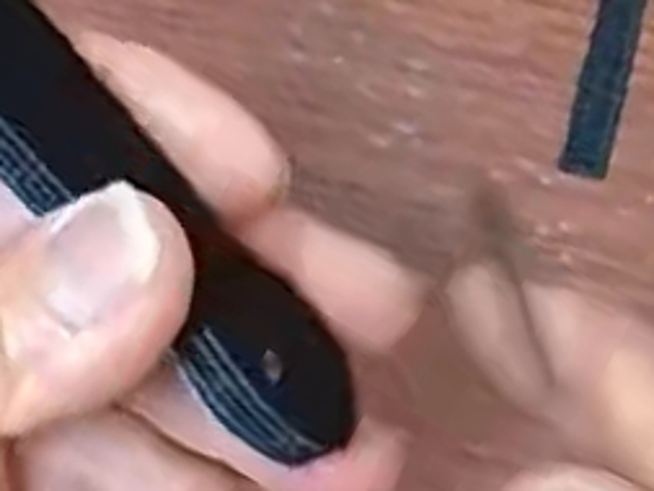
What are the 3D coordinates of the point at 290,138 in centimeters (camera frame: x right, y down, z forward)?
(-0.7, -2.1, 30.8)

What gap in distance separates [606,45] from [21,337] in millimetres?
175

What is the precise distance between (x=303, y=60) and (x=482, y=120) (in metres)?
0.039

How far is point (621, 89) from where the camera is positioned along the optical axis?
30.9 cm

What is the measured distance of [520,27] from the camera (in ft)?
1.040

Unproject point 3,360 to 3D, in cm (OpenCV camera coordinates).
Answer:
(-3.6, 1.3, 17.3)

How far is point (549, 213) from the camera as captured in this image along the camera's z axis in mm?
304

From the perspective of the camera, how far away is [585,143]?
306 millimetres

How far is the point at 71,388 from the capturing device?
174 mm

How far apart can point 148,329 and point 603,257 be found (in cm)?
15.0

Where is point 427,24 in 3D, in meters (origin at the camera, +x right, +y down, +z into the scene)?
(0.021, -0.046, 0.318)

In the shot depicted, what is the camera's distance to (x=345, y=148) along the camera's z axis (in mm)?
308

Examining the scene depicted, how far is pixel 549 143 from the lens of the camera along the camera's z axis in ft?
1.012

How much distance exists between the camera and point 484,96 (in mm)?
313

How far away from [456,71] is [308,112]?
3.2 centimetres

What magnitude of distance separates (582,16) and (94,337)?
17.6 centimetres

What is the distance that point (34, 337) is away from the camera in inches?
6.79
